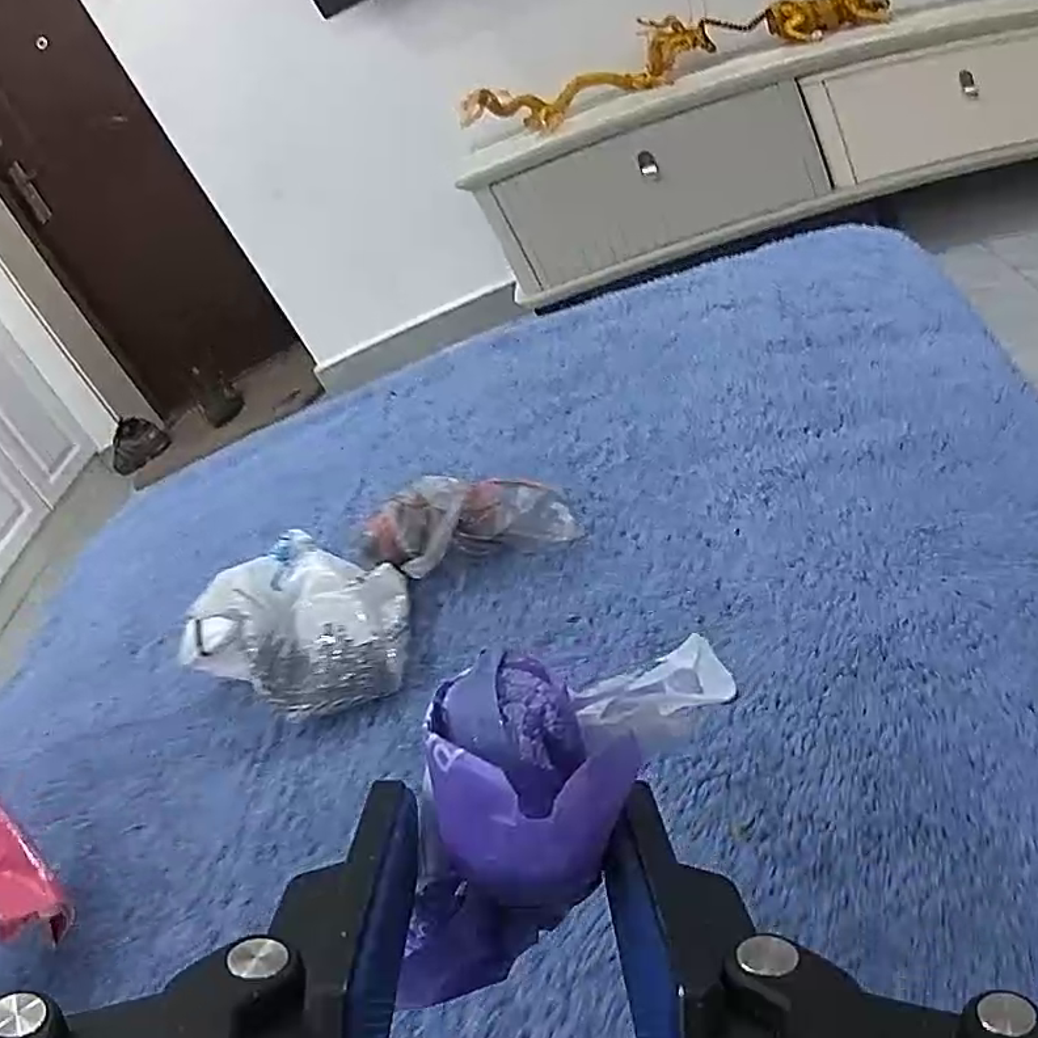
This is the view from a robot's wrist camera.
For someone facing the lens head-on, which arm, left or right, could reach the trash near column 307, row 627 without crossing their body? -> Right.
Which side, right or left, should the arm veer to avoid clipping the trash? -> Right.
